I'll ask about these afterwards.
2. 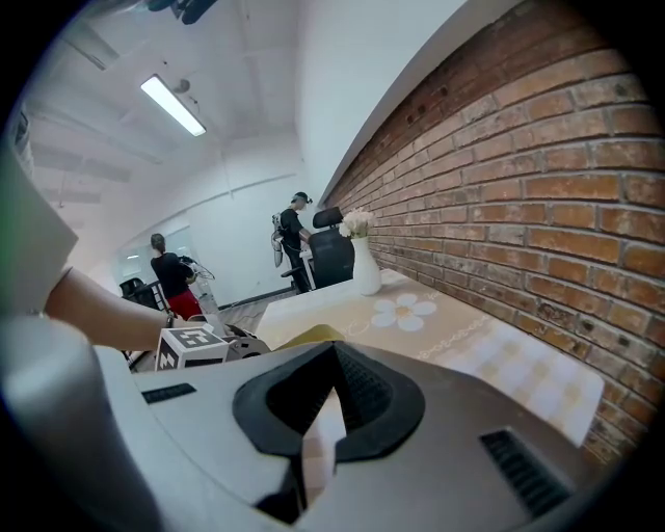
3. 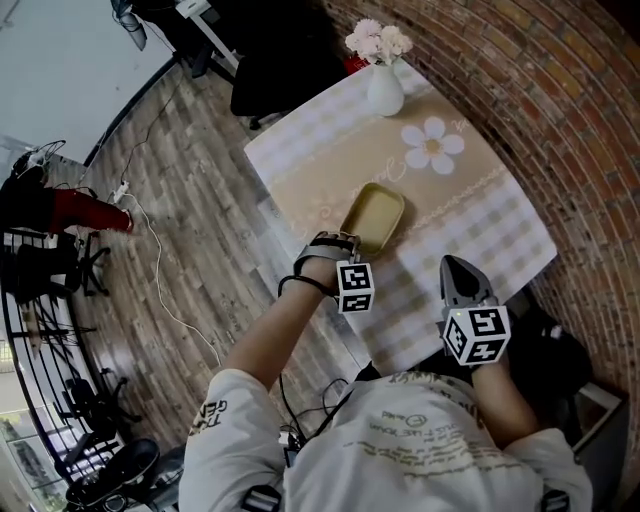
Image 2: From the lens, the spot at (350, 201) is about 4.6 feet away.
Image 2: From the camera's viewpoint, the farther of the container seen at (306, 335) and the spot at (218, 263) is the spot at (218, 263).
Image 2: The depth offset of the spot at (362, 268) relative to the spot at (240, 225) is -6.7 feet.
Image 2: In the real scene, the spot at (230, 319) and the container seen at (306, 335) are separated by 8.7 feet, point to point.
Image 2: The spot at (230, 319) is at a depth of 7.5 feet.
